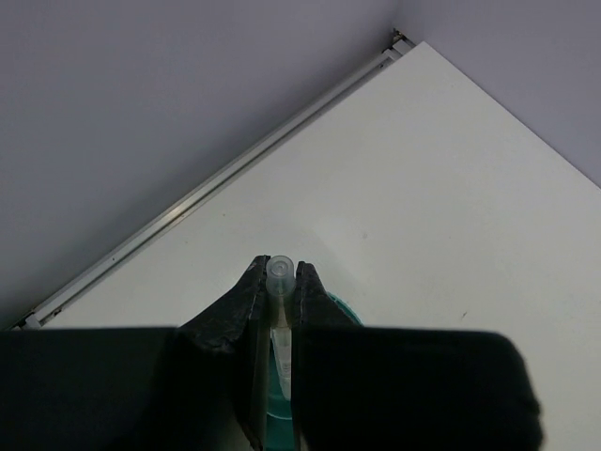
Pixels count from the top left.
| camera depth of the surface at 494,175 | 18.8 in |
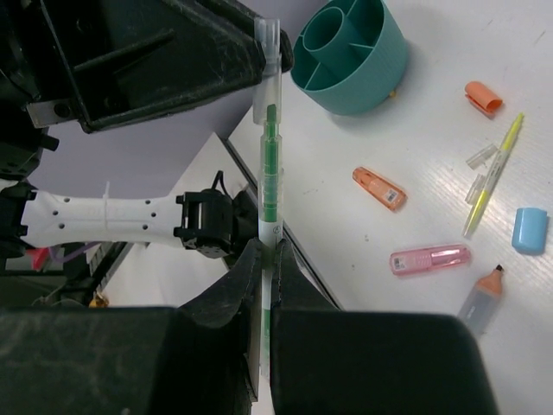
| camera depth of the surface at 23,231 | 16.0 in |
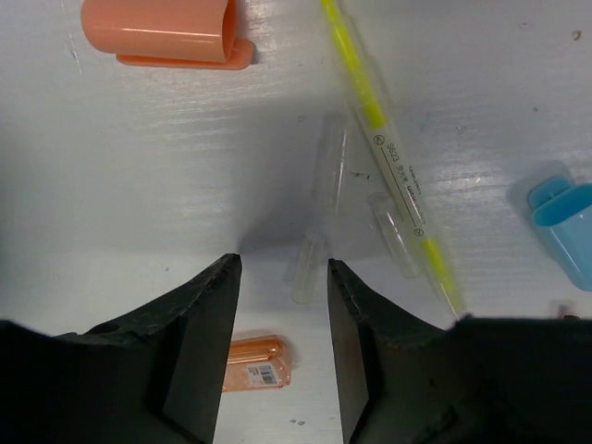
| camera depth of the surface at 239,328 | 7.0 in |
